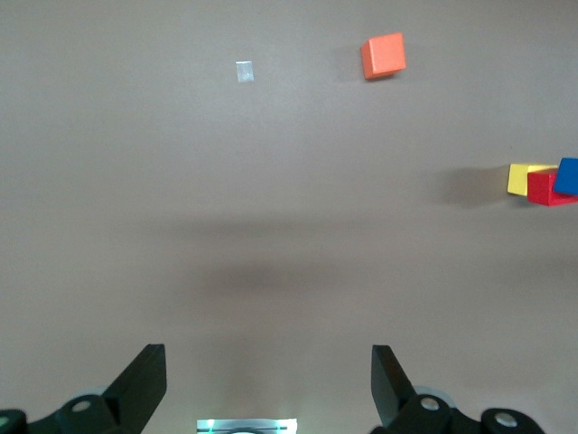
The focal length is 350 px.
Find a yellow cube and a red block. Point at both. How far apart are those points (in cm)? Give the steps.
Yellow cube: at (518, 169), depth ≈ 58.3 cm
Red block: at (540, 181), depth ≈ 53.3 cm
Offset across the image ≈ 2.5 cm
Depth offset = 58.3 - 53.3 = 5.0 cm
Distance = √(offset across the image² + depth offset²) = √(2.5² + 5.0²) = 5.6 cm
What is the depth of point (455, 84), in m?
0.566
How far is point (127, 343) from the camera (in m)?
0.634
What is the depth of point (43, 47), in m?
0.516
